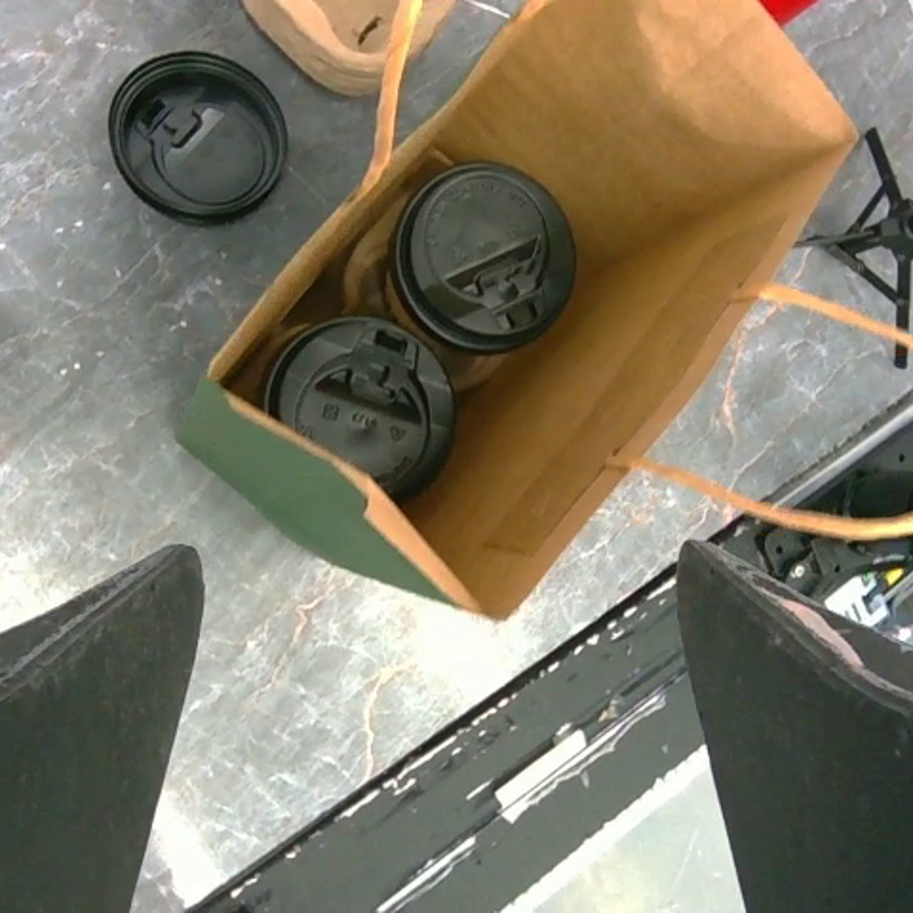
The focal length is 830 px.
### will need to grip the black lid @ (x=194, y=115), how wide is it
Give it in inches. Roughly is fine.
I'd say 4 in.

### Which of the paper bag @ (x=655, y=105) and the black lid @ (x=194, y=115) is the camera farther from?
The farther one is the black lid.

